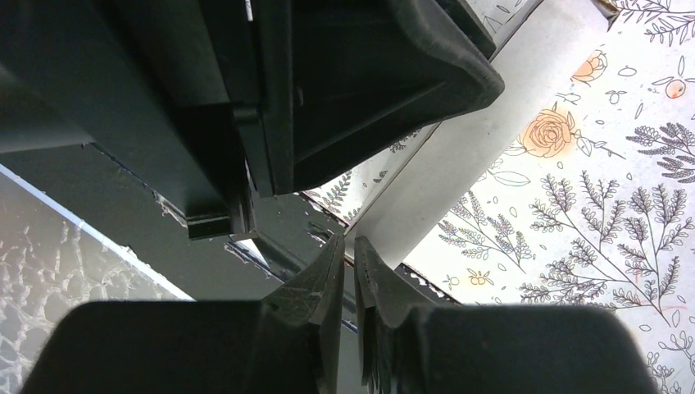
How much farther from the camera is pixel [337, 249] than pixel [320, 121] (cm)? Format: JSON
Answer:
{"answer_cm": 3.8}
Guess how far pixel [420, 75] is from the lens. In cm, please. Format: JSON
Answer:
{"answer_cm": 9.3}
So how much further back is pixel [107, 163] than pixel [541, 120], then (cm)? Format: JSON
Answer:
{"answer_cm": 5.3}
What distance separates pixel [340, 52] from the camera (cm)? Format: JSON
Answer:
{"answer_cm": 7.7}
